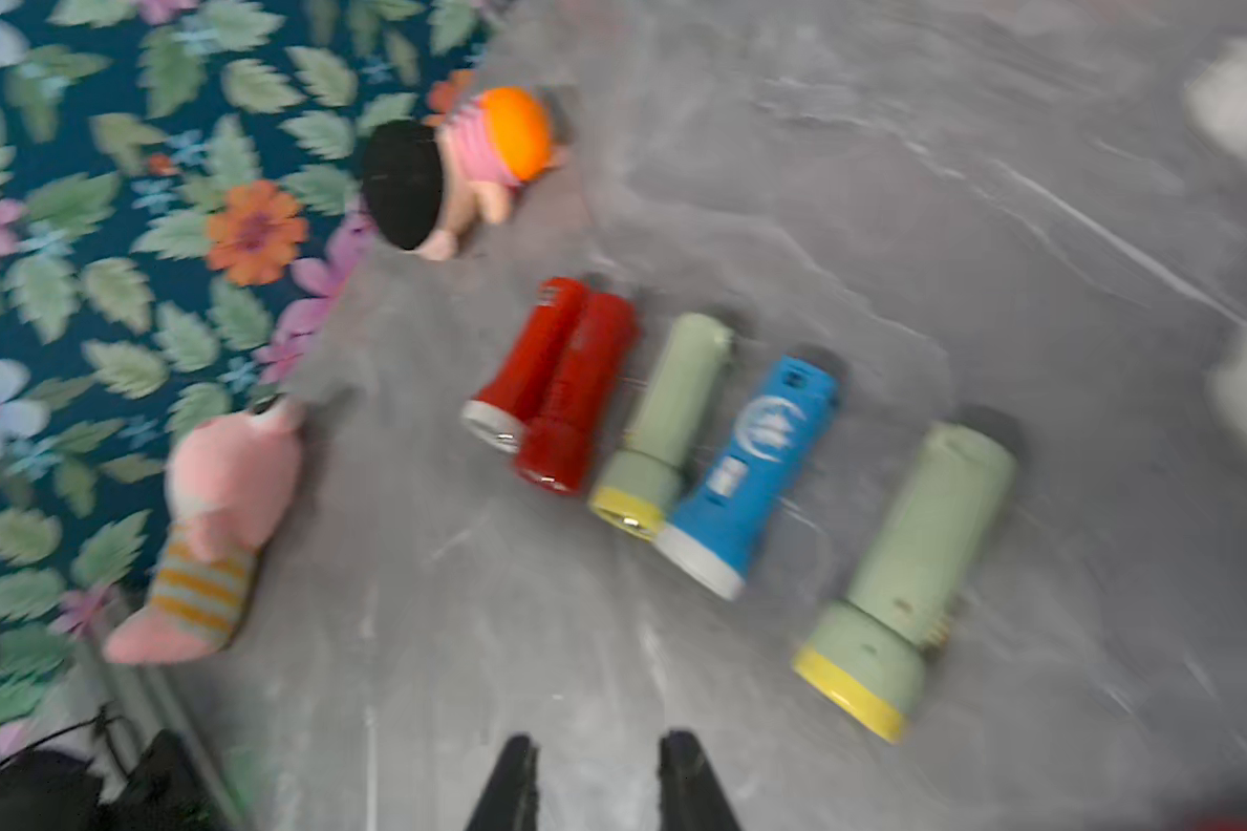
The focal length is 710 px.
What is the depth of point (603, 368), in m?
0.441
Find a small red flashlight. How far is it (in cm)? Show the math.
Pixel: (508, 401)
Endpoints: (484, 440), (572, 278)
Size in pixels = sqrt((572 - 484)**2 + (440 - 278)**2) = 184 px
Physical size ~ 12.3 cm
Depth = focal length * physical size / size in pixels = 710 * 12.3 / 184 = 47.5 cm
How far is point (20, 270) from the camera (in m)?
0.590
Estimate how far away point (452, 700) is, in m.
0.423
